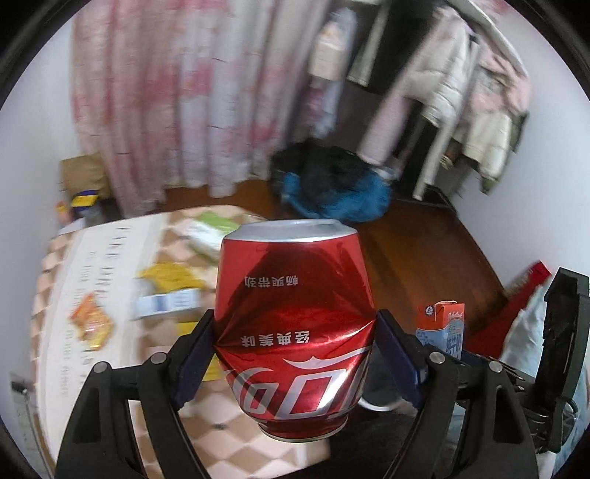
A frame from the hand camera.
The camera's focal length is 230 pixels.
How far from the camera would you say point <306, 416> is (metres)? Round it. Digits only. 0.08
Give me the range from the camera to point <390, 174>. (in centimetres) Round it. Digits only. 112
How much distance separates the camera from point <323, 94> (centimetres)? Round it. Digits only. 82
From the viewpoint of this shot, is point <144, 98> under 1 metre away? Yes
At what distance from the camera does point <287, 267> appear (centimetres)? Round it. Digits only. 9
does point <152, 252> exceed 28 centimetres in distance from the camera Yes
